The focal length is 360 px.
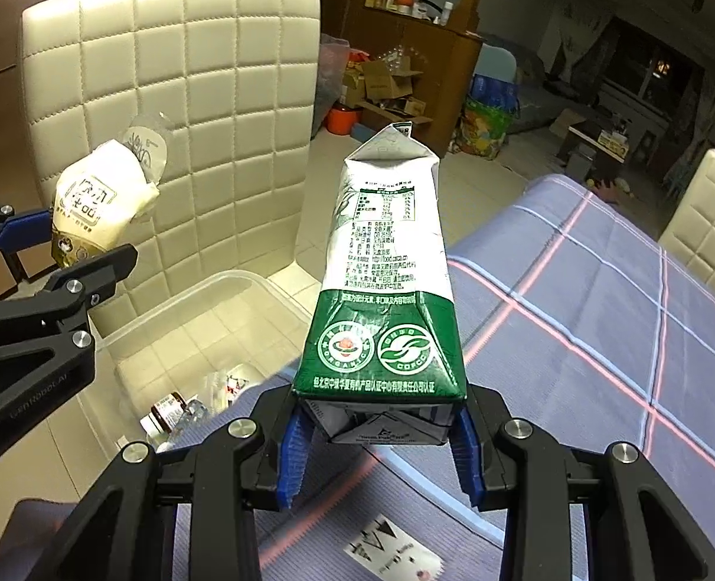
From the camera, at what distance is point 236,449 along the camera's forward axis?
0.07m

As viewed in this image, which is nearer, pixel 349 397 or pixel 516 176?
pixel 349 397

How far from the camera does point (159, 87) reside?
12.13 inches

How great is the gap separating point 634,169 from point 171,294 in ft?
17.76

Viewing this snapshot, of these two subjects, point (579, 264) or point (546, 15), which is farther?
point (546, 15)

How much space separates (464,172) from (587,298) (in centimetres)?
209.0

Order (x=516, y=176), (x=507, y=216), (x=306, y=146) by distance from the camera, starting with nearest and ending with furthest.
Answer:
1. (x=507, y=216)
2. (x=306, y=146)
3. (x=516, y=176)

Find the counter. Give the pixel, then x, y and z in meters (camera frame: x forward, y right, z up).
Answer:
(647, 339), at (0.270, 0.281, -0.052)

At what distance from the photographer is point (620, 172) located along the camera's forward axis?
3199mm

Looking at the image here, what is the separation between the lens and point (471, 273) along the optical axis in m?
0.28

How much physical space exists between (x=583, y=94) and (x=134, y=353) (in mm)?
6064

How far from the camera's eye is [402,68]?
1.88m

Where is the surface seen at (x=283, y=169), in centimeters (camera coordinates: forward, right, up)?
(51.0, -11.2, 17.8)

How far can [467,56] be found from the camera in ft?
5.74

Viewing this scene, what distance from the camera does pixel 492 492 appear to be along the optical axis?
0.06 metres

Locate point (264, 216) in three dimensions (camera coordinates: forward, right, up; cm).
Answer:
(54.9, -14.6, 11.5)

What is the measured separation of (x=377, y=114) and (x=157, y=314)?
205.6 centimetres

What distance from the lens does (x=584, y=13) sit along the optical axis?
3.40 metres
